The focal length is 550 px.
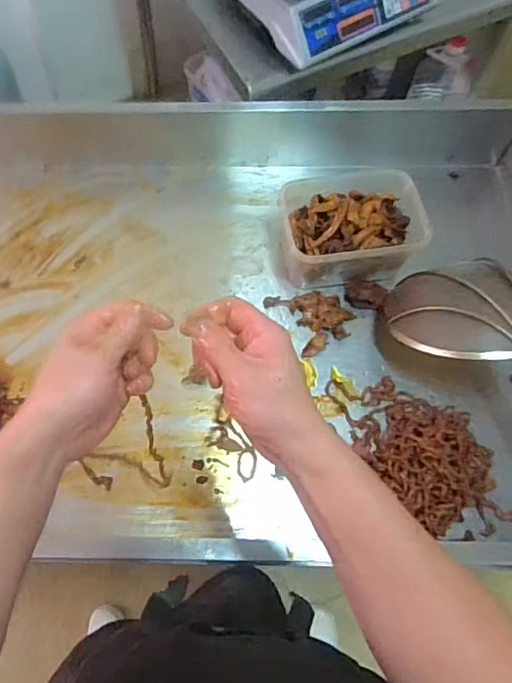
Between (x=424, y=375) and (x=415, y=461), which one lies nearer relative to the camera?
(x=415, y=461)

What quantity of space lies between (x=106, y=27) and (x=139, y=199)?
67.3 centimetres

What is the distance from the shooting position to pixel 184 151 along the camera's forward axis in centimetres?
108.3

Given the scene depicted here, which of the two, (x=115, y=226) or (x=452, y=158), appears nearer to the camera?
(x=115, y=226)

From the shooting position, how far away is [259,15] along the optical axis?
3.026 feet

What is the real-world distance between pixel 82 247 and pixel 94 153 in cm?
27.5

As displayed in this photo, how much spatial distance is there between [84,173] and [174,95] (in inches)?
25.21

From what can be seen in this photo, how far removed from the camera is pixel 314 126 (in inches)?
44.06

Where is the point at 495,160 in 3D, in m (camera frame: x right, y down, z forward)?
(0.446, -0.342, 1.085)

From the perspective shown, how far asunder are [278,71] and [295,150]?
18.3 cm

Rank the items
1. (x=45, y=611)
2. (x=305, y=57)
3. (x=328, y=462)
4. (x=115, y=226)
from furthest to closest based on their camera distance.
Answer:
(x=45, y=611), (x=115, y=226), (x=305, y=57), (x=328, y=462)

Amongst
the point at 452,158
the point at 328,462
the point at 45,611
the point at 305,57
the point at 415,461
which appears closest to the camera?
the point at 328,462

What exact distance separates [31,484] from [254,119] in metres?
0.888

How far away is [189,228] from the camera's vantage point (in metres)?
1.020

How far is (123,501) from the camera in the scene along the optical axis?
0.826m

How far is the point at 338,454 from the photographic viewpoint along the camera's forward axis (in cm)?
38.4

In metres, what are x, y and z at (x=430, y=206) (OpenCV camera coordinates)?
(0.341, -0.269, 1.133)

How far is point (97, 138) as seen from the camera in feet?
3.703

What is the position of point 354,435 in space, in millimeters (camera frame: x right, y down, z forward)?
(149, 145, 887)

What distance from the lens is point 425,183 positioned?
44.38 inches

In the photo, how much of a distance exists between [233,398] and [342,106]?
889 mm

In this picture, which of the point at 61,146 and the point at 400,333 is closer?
the point at 400,333

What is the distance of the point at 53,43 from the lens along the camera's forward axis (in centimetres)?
140.1
